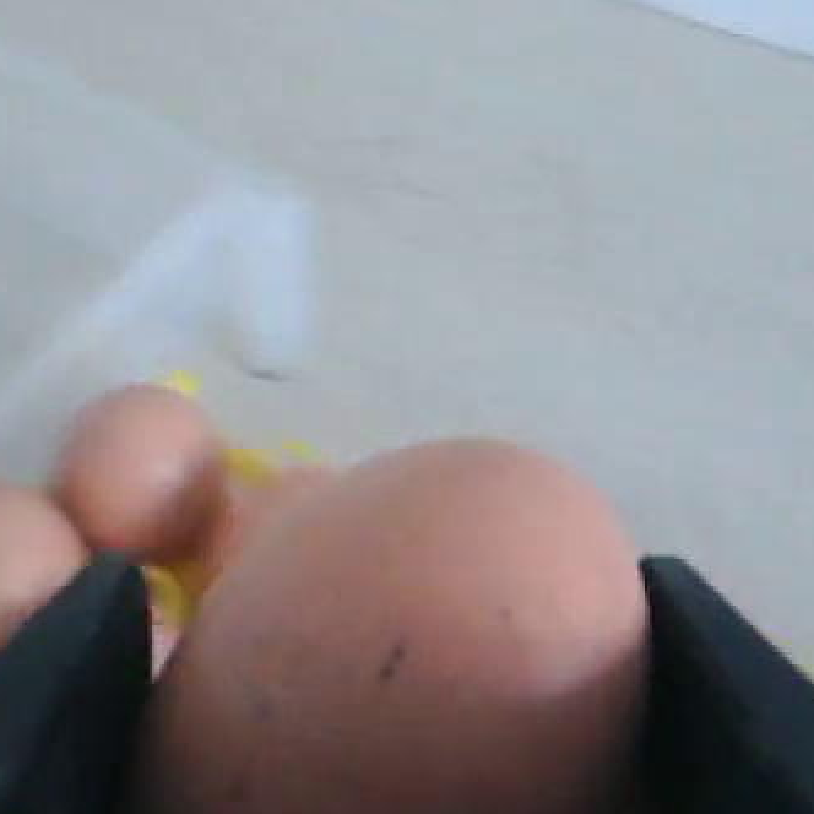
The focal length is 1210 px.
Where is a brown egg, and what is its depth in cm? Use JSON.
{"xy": [391, 726], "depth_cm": 8.5}
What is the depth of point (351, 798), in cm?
8.4
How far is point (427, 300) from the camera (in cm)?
40.3
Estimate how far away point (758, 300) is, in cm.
40.6
